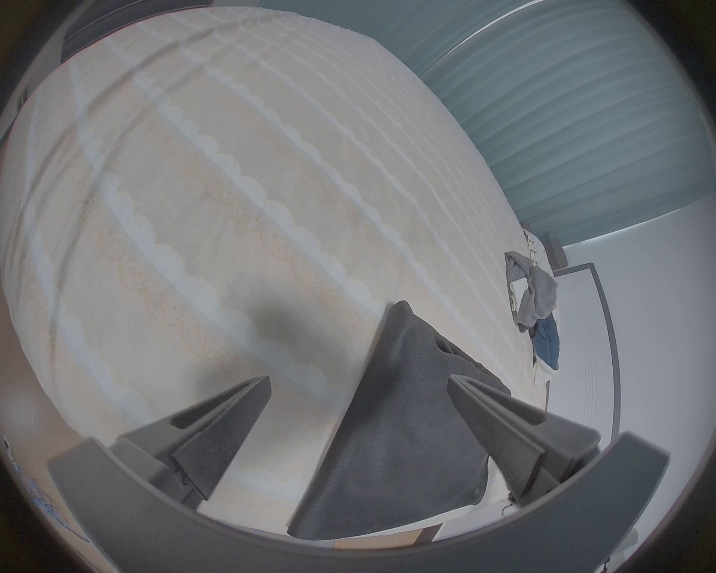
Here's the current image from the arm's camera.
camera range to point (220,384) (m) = 0.089
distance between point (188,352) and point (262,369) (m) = 0.044
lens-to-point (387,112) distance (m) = 0.277
